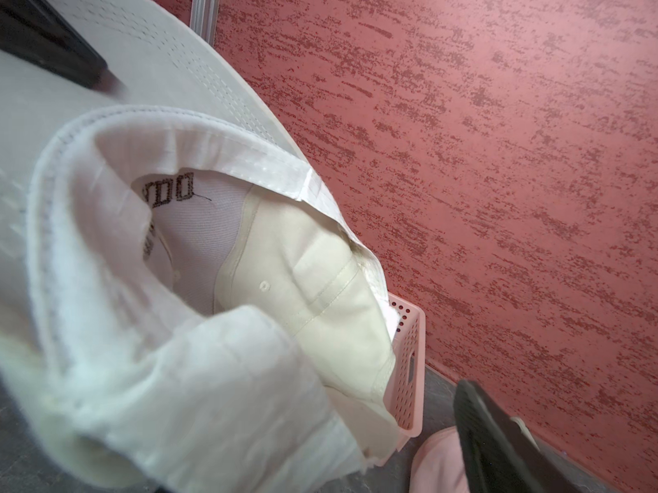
Question: Find the depth of the pink basket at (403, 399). [inches] No need to be exact. Number only.
Answer: 15

Question: To grab the pink basket, do I steer left or right?
Answer: right

